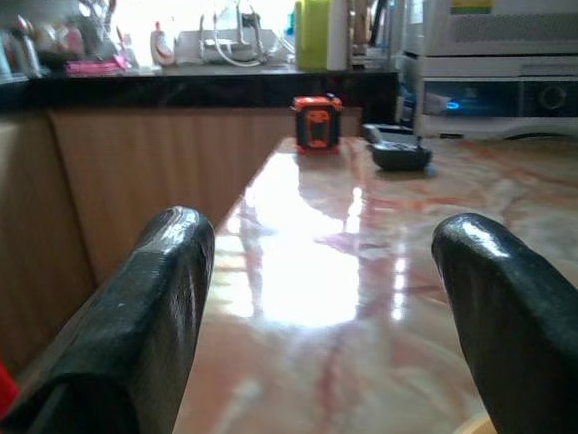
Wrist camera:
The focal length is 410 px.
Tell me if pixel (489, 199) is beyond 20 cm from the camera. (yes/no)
yes
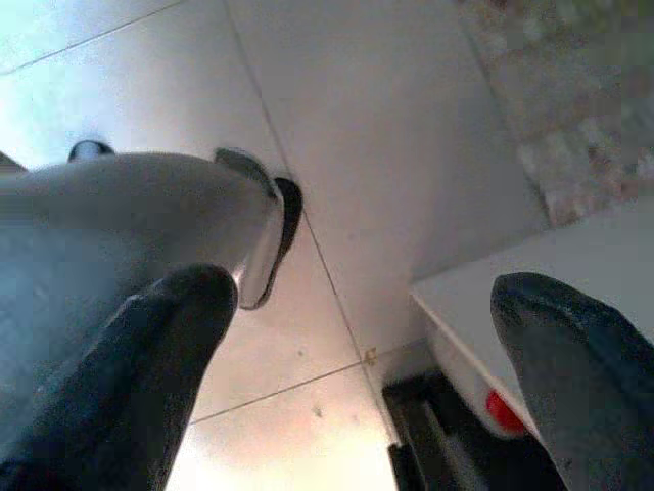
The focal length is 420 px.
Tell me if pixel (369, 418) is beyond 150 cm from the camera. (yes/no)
no
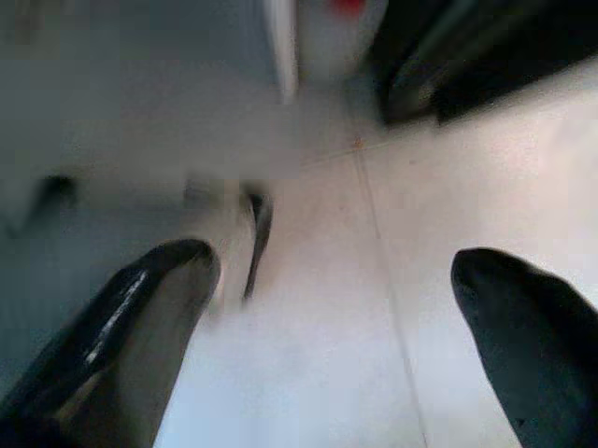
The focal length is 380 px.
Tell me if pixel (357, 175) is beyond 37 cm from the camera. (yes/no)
yes
